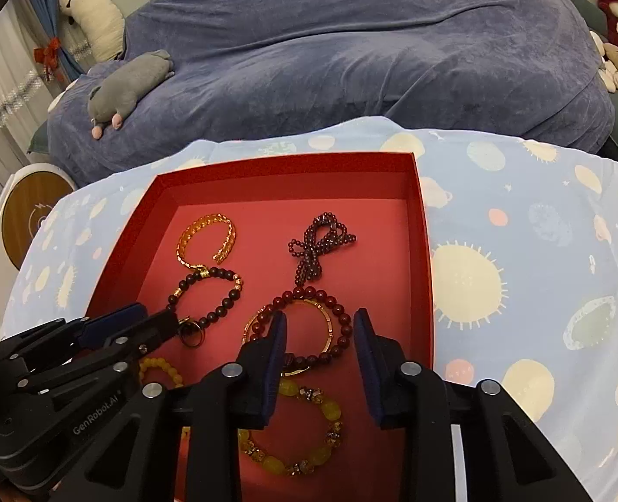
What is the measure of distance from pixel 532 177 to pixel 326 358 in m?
0.27

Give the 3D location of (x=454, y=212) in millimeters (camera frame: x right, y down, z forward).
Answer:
(119, -32, 197)

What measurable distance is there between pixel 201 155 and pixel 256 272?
0.675ft

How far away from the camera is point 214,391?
0.07m

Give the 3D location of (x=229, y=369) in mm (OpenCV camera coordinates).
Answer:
(-25, 37, 77)

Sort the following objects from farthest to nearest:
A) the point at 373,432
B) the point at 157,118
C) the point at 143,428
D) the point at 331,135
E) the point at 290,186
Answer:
the point at 157,118
the point at 331,135
the point at 290,186
the point at 373,432
the point at 143,428

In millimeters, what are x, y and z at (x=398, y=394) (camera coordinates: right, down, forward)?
(26, 43, 69)

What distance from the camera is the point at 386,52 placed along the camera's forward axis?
1.801 feet

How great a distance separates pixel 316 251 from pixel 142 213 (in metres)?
0.17

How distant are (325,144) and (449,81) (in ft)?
1.73

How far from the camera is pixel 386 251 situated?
0.625 ft

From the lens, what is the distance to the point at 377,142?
0.26 metres

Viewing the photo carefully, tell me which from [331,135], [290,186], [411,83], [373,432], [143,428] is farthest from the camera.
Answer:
[411,83]

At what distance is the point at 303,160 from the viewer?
0.20 m

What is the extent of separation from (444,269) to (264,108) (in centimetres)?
64.7

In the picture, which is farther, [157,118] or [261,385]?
[157,118]

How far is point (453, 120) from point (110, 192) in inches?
31.41

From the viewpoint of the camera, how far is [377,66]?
0.55 meters

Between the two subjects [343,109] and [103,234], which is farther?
[343,109]

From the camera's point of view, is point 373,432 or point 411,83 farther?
point 411,83

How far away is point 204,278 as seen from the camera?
0.21 m

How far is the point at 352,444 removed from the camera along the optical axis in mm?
125

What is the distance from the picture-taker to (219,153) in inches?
12.35
